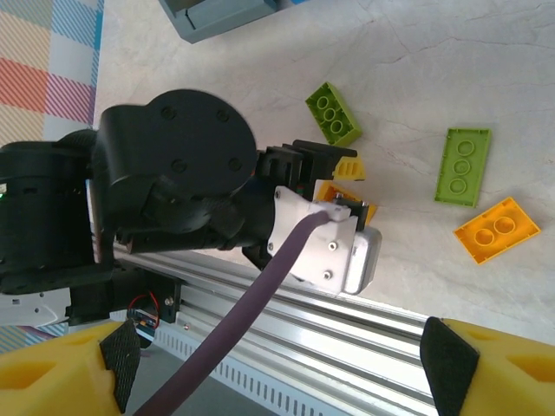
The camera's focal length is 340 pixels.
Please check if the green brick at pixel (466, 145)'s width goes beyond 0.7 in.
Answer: Yep.
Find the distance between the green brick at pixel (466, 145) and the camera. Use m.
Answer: 0.279
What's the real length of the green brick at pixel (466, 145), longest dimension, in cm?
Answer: 6.2
